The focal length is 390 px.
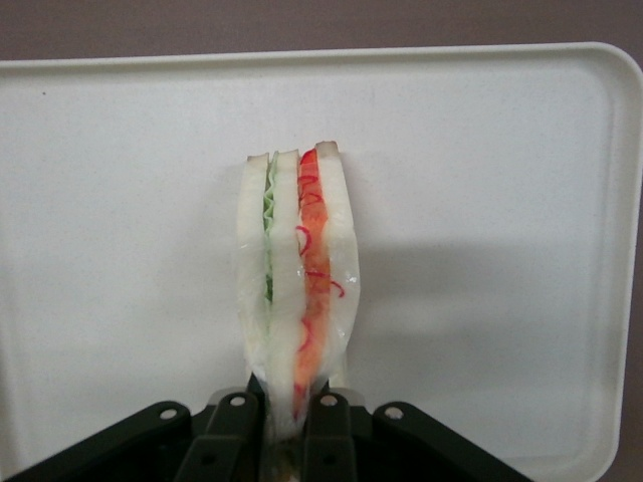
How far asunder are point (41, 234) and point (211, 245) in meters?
0.10

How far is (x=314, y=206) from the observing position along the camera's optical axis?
6.15 inches

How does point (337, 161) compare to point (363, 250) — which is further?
point (363, 250)

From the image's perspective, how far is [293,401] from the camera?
0.411ft

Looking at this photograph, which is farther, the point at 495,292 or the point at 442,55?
the point at 495,292

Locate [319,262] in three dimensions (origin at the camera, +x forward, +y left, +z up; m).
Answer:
(0.142, 0.002, -0.006)

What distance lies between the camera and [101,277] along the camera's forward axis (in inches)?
8.95

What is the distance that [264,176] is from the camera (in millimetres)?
174

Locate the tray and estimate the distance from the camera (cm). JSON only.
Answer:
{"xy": [482, 201], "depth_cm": 22.6}

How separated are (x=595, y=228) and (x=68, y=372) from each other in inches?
12.92

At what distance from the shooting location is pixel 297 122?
0.22m

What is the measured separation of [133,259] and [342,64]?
0.533ft

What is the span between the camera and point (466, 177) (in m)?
0.22

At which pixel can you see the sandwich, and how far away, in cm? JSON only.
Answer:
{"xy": [296, 302], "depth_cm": 13.6}

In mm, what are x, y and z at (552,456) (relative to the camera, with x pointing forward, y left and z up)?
(252, -148, -137)

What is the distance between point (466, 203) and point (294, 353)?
147 millimetres

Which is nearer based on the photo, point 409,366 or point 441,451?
point 441,451

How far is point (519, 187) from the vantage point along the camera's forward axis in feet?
0.74

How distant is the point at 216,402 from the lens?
0.12 metres
